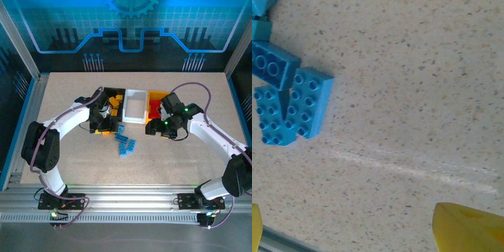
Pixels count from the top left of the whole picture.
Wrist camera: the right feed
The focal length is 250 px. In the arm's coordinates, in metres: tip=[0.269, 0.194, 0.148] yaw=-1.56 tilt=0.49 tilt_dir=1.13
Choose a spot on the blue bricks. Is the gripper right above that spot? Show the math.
Blue bricks: pixel (291, 105)
Going straight down, the gripper lands at: (414, 126)
Error right in the picture ≈ -0.112 m
Error up in the picture ≈ 0.014 m
Picture right, in the arm's axes = (cos(yaw), sin(yaw)) = (cos(-1.56), sin(-1.56)) = (0.011, -1.000)
Picture up, in the arm's axes = (-sin(yaw), cos(yaw)) = (1.000, 0.011)
Move = error right * picture right + error up * picture up = -0.112 * (0.011, -1.000) + 0.014 * (1.000, 0.011) = (0.013, 0.112) m
Goal = tip + move = (0.269, 0.194) + (0.013, 0.112) = (0.282, 0.306) m
Length of the move = sqrt(0.013^2 + 0.112^2) = 0.113 m
Lined up (within 0.02 m)? 0.113 >= 0.02, so no
